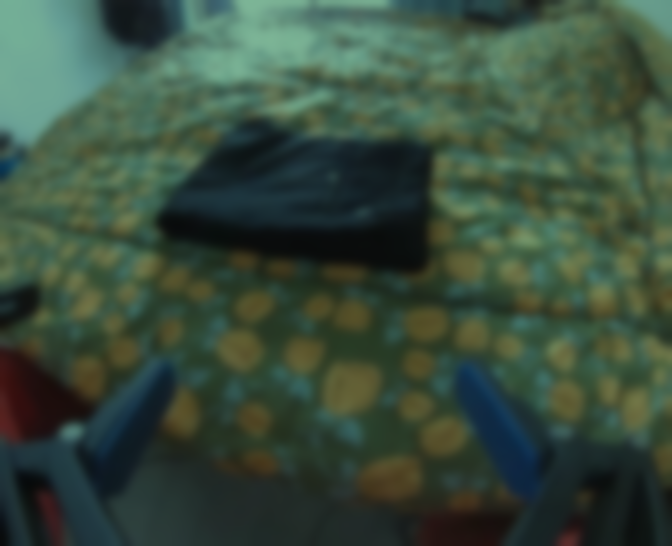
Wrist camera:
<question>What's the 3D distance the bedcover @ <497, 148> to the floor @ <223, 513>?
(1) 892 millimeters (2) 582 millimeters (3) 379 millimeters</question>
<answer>1</answer>
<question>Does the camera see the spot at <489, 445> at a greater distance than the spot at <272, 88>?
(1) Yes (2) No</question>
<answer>2</answer>
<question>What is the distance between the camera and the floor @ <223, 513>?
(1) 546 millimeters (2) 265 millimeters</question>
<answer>1</answer>
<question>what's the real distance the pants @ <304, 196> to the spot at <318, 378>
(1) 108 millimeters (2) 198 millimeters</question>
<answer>2</answer>
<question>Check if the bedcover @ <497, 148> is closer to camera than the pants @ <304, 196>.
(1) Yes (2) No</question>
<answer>2</answer>
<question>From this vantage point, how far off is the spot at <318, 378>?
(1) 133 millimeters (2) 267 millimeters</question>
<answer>2</answer>
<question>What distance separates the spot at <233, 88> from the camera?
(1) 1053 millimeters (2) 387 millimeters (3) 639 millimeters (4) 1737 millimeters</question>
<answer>3</answer>
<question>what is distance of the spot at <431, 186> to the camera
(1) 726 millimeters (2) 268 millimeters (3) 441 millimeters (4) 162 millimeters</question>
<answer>3</answer>
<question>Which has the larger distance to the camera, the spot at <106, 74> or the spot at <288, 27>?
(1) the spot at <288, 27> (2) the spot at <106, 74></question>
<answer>2</answer>
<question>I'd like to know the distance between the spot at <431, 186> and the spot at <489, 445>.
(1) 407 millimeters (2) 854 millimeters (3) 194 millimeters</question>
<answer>1</answer>
